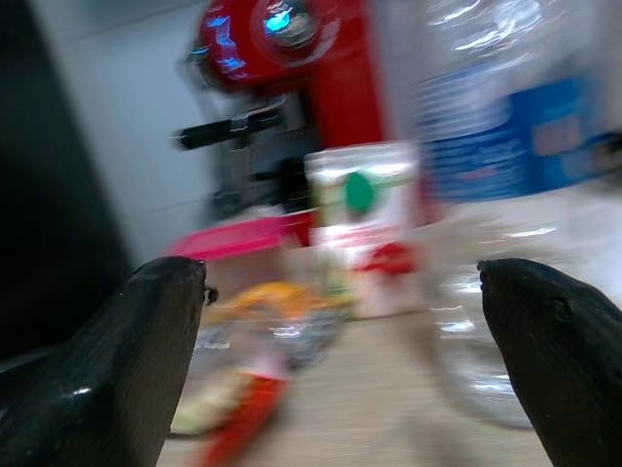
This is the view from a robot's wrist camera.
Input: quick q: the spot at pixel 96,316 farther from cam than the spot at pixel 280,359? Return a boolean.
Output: False
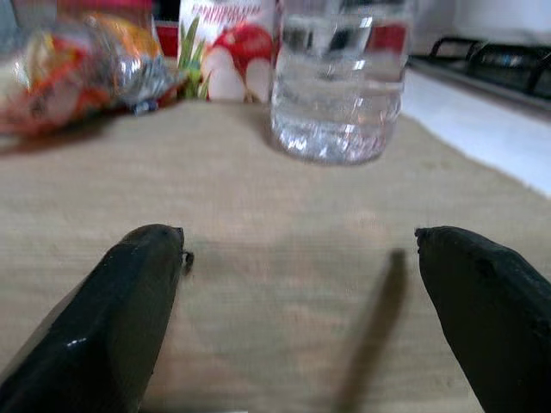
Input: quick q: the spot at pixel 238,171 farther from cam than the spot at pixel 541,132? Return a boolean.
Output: False
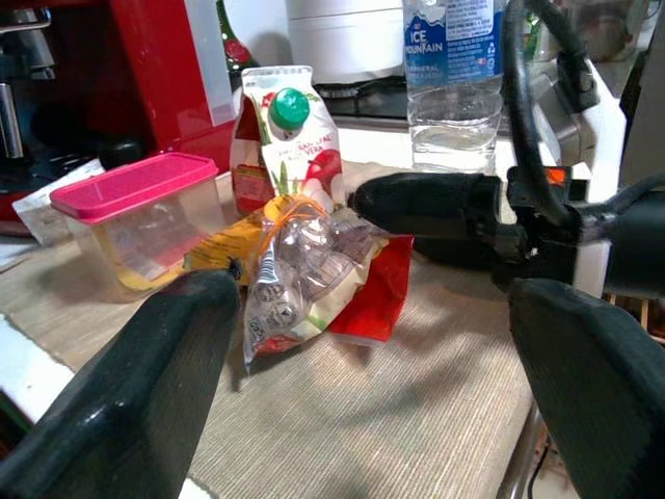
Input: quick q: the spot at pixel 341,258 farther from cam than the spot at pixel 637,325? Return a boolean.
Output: True
